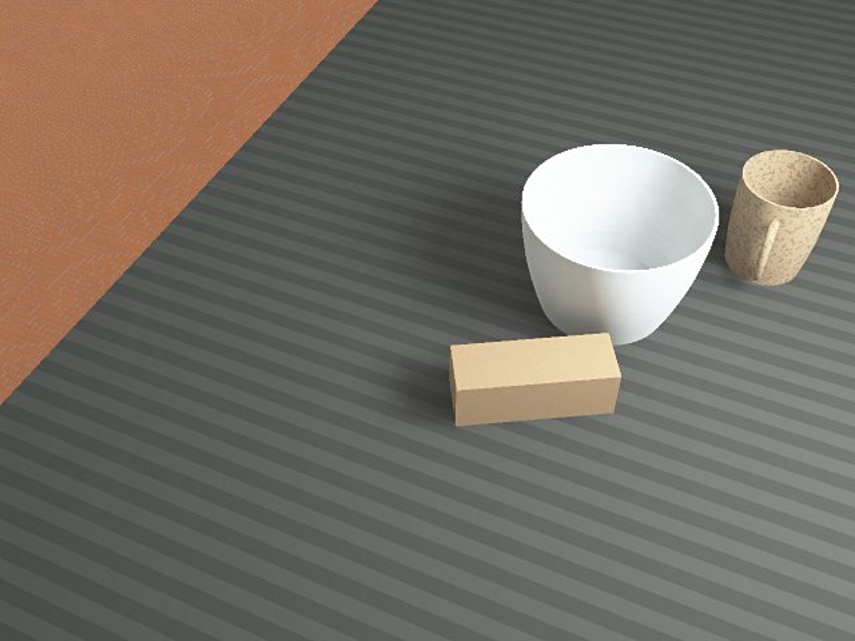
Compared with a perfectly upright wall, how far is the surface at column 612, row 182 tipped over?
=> Roughly 8 degrees
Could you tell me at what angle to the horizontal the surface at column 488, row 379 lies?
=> Roughly 1 degree
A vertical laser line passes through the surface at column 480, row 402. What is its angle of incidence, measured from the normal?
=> Roughly 90 degrees
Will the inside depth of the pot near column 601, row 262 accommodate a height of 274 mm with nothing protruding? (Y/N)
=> N
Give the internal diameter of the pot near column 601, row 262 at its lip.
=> Roughly 186 mm
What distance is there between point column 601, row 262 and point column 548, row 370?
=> Roughly 219 mm
